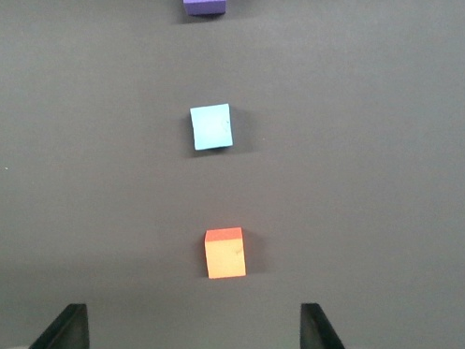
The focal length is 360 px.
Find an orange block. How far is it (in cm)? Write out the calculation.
Pixel: (224, 243)
Endpoints: (222, 229), (227, 277)
Size in the image = √((227 - 222)² + (277 - 229)²) = 48 px
Physical size ≈ 7.8 cm
Distance = focal length · physical size / size in the image = 360 · 7.8 / 48 = 58.5 cm
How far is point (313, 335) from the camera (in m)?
0.13
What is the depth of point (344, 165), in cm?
60.0
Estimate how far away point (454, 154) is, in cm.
59.0
